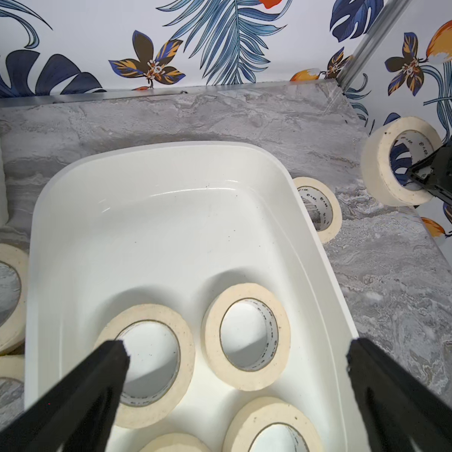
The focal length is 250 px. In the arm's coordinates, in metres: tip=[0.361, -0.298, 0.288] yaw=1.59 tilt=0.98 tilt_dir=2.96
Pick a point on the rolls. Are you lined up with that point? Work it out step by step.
Rolls: at (247, 336)
Where the gripper would land, going straight down: (182, 353)
Gap right in the picture: about 0.091 m
Gap up in the picture: about 0.018 m
Picture right, in the arm's axes = (cos(yaw), sin(yaw)) = (cos(1.59), sin(1.59)) = (-0.019, 1.000)
Picture up, in the arm's axes = (-sin(yaw), cos(yaw)) = (-1.000, -0.019)
Move = gap right * picture right + gap up * picture up = 0.091 * (-0.019, 1.000) + 0.018 * (-1.000, -0.019) = (-0.020, 0.091) m
Target = tip + move = (0.361, -0.298) + (-0.020, 0.091) = (0.341, -0.207) m
Length of the move = sqrt((-0.020)^2 + 0.091^2) = 0.093 m
Lined up (within 0.02 m)? 0.093 >= 0.02, so no
